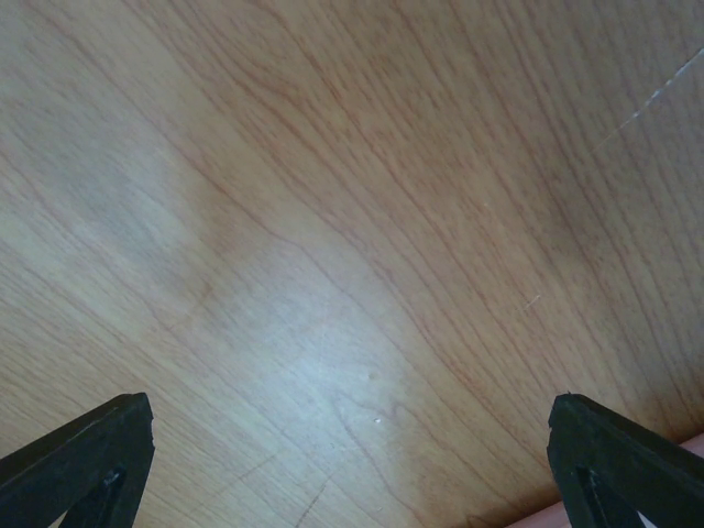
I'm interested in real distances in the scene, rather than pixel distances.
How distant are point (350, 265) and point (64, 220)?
71 millimetres

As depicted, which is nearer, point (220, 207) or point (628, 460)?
point (628, 460)

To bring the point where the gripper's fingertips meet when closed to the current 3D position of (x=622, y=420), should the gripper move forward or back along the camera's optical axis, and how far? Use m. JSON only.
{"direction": "back", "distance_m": 0.018}

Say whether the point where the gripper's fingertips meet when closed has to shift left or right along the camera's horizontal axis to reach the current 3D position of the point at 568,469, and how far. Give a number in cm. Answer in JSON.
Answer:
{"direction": "right", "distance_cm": 4.4}

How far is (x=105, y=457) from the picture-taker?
0.08 m

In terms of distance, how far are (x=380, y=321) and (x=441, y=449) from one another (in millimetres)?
59

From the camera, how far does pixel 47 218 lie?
0.10 m

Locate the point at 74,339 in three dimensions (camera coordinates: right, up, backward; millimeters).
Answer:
(-76, -20, -118)

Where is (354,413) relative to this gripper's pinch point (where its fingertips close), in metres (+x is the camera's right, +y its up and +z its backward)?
(0.002, -0.013, -0.043)

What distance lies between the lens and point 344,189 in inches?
4.11

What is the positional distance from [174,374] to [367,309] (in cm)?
6.0

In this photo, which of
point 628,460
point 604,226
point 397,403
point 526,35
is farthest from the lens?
point 397,403

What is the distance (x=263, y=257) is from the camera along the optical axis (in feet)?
0.36

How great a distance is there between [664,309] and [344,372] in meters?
0.10

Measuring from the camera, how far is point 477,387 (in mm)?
136

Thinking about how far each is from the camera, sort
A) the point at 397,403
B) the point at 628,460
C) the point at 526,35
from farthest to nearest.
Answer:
the point at 397,403 → the point at 526,35 → the point at 628,460

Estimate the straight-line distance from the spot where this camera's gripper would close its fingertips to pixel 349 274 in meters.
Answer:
0.04

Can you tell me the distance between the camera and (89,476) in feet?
0.24

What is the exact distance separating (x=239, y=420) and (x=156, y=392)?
27 millimetres

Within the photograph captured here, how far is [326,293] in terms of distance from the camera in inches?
4.61

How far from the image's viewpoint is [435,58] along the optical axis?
0.304 feet

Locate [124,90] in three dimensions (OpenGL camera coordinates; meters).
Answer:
(-0.048, 0.038, -0.091)

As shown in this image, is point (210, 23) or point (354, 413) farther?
point (354, 413)

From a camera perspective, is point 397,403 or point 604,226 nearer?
point 604,226

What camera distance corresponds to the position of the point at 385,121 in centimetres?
9.8

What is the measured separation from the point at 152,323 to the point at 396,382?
73mm

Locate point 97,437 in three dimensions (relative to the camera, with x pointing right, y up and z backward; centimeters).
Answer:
(-4.4, -3.0, -7.4)
